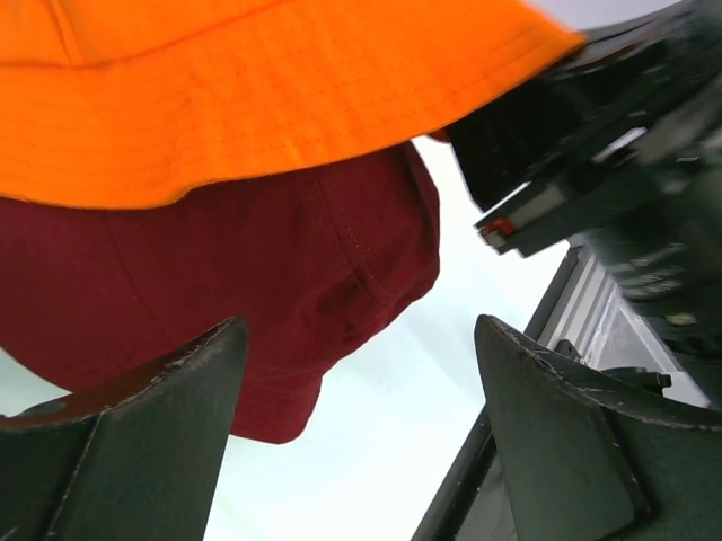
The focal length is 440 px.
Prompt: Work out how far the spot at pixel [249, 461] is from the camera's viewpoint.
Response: ~0.341 m

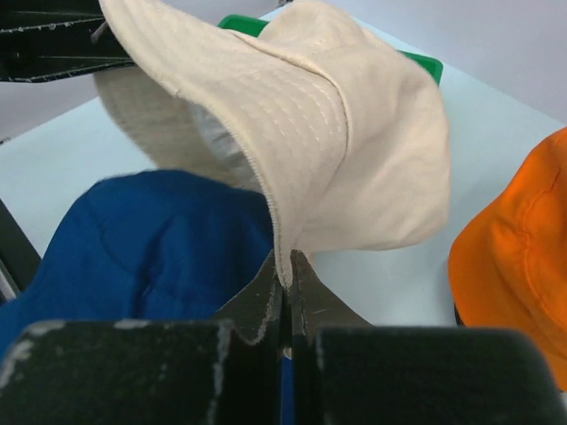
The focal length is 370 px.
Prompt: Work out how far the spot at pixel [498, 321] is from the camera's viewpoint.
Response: ~0.291 m

